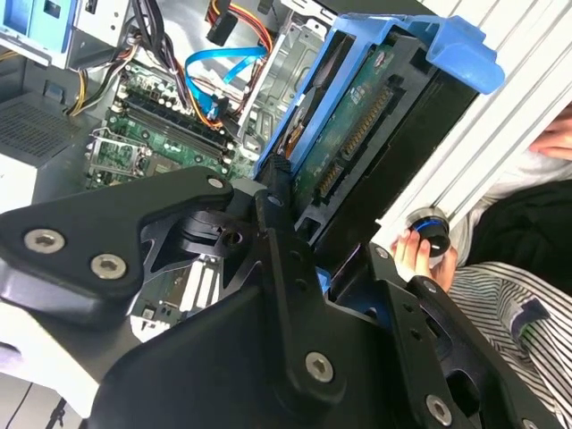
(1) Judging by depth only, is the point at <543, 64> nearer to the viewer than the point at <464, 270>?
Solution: yes
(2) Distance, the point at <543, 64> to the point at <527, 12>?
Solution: About 7 centimeters.
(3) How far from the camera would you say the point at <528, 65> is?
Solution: I'd estimate 45 centimeters.
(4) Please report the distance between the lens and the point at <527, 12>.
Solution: 42 centimeters or so.
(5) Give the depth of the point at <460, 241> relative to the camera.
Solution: Approximately 82 centimeters.
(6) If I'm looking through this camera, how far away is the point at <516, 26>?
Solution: That's 43 centimeters.
